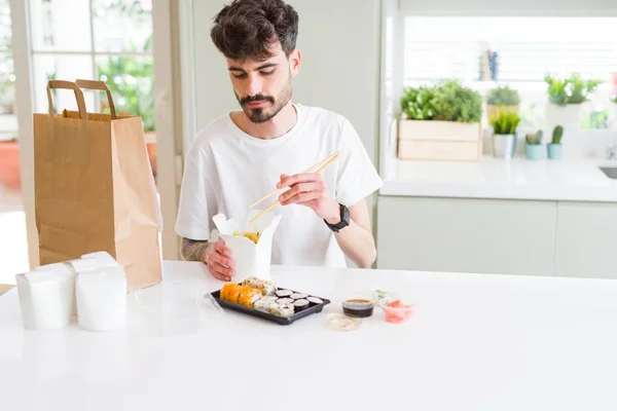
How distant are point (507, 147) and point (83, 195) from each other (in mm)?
2300

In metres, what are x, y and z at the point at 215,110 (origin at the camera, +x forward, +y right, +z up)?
(2.88, -0.36, 0.37)

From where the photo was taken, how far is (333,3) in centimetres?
274

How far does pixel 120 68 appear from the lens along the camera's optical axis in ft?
10.5

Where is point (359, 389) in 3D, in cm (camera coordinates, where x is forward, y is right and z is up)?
(117, 8, -29)

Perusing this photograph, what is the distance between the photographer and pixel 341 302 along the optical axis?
154 cm

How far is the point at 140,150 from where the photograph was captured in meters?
1.59

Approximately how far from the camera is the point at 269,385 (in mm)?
1188

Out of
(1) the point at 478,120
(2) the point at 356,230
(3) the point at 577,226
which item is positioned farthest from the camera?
(1) the point at 478,120

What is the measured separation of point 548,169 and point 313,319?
1.95m

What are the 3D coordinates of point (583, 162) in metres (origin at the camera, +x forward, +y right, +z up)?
(3.29, 1.22, 0.19)

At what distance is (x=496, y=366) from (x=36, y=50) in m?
2.60

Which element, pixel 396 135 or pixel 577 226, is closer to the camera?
pixel 577 226

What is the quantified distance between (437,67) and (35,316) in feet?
8.50

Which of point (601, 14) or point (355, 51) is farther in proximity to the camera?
point (601, 14)

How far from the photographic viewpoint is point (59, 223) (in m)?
1.62

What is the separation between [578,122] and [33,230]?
2.52 meters

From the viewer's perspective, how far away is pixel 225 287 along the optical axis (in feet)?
5.09

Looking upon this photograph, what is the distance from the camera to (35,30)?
318 cm

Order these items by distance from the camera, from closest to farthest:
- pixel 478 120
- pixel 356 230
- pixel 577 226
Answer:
pixel 356 230 → pixel 577 226 → pixel 478 120

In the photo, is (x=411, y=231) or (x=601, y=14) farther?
(x=601, y=14)

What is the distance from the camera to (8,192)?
4.73 meters

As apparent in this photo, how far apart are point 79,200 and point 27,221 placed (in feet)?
5.87
